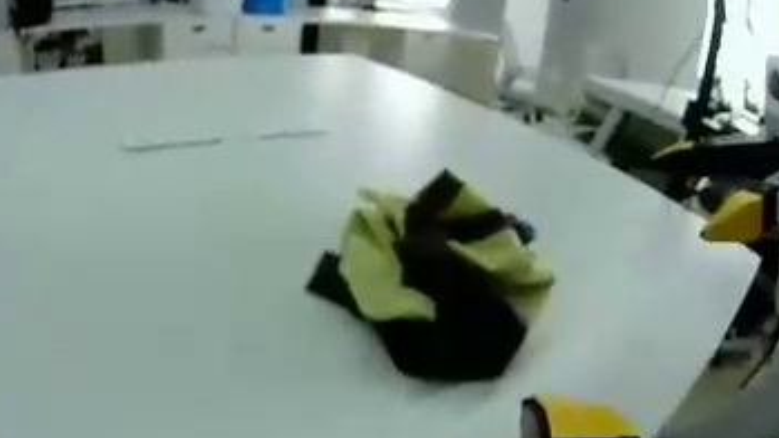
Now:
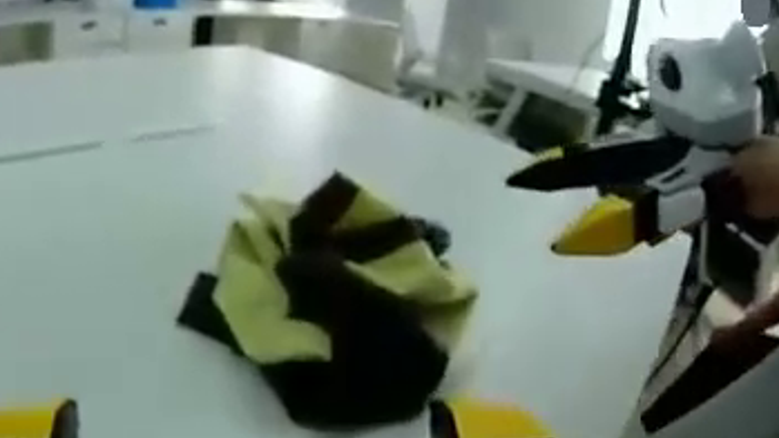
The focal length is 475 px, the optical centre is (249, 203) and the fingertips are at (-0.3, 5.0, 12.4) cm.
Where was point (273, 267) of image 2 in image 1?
[389, 246]
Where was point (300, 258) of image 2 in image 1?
[411, 240]
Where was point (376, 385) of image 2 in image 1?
[468, 344]
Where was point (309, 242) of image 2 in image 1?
[420, 227]
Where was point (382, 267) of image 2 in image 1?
[479, 247]
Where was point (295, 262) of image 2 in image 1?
[408, 244]
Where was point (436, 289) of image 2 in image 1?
[520, 270]
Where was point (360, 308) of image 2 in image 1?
[459, 280]
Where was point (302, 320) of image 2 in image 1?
[412, 288]
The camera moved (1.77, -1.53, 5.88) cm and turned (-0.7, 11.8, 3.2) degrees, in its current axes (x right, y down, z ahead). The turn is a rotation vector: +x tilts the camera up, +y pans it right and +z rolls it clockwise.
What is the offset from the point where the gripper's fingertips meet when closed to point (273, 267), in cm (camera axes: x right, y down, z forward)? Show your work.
In image 1: (389, 246)
Lens distortion: small
With the camera's turn undone = (389, 246) rotated by (0.7, -11.8, -3.2) degrees = (289, 234)
Shift in y = 234 - 267 = -33 px
Pixels from centre = 234 - 203 = 31 px
Depth = (focal length × move down - pixels from centre × move ahead) / shift = (475 × (-1.53) - 31 × 5.88) / (-33) = (-726.75 - 182.28) / (-33) = -909.03 / (-33) = 27.5 cm
Right of the camera = (x - centre x) × depth / focal length = (273 - 249) × 27.5 / 475 = 1.4 cm
Down from the camera = (y - centre y) × depth / focal length = (267 - 203) × 27.5 / 475 = 3.7 cm
From the fingertips = (right, down, depth) - fingertips = (1.4, 3.7, 27.5) - (-0.3, 5.0, 12.4) = (1.7, -1.3, 15.1) cm
If I closed now, would that point be between the fingertips? no
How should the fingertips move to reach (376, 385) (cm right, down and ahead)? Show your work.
In image 1: (468, 344)
Lens distortion: noticeable, but triangulation still works here
With the camera's turn undone = (468, 344) rotated by (0.7, -11.8, -3.2) degrees = (364, 319)
Shift in y = 319 - 385 = -66 px
Pixels from centre = 319 - 203 = 116 px
Depth = (focal length × move down - pixels from centre × move ahead) / shift = (475 × (-1.53) - 116 × 5.88) / (-66) = (-726.75 - 682.08) / (-66) = -1408.83 / (-66) = 21.3 cm
Right of the camera ≈ 6.2 cm
Down from the camera ≈ 8.8 cm
From the fingertips = (right, down, depth) - fingertips = (6.2, 8.8, 21.3) - (-0.3, 5.0, 12.4) = (6.5, 3.8, 8.9) cm
If I closed now, would that point be between the fingertips? no
